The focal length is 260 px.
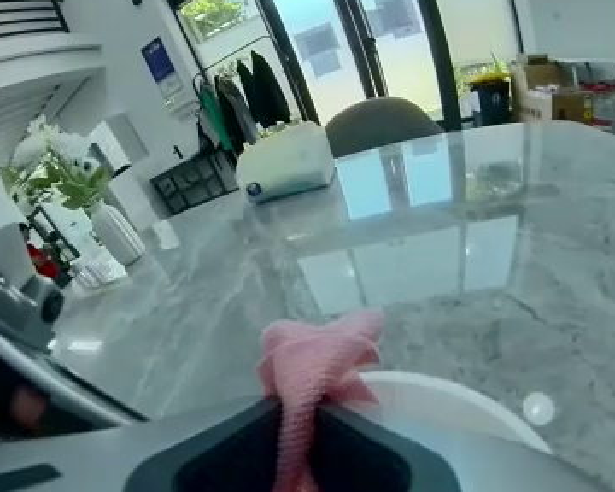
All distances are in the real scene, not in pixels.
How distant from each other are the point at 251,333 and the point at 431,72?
3.397m

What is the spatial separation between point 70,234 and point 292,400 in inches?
200.24

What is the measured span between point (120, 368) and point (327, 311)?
0.665 ft

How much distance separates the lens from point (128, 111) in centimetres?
276.3

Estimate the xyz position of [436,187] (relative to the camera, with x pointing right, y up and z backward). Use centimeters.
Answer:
(14.0, 6.6, -26.4)

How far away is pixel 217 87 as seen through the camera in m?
2.391

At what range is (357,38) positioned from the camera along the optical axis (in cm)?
239.4

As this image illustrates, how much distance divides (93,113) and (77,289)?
3923 mm

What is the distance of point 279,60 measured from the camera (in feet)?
8.323

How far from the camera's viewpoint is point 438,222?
212 mm

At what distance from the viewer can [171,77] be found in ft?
8.281

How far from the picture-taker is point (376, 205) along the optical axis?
27.2 cm

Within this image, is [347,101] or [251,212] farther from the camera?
[347,101]

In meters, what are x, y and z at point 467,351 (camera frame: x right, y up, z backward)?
(0.084, -0.053, -0.115)

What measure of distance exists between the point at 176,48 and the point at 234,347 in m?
3.461

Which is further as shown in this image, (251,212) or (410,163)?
(251,212)

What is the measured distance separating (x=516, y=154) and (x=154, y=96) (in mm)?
3619

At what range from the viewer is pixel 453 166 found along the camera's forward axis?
0.959 feet

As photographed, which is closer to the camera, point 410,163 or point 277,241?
point 277,241

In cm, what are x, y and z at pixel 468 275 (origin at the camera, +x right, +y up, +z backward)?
(10.7, -1.8, -15.4)

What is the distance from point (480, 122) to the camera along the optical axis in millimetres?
2442

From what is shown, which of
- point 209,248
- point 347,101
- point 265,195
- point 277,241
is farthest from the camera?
point 347,101

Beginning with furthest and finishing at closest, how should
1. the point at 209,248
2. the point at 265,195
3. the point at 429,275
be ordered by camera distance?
the point at 265,195 > the point at 209,248 > the point at 429,275
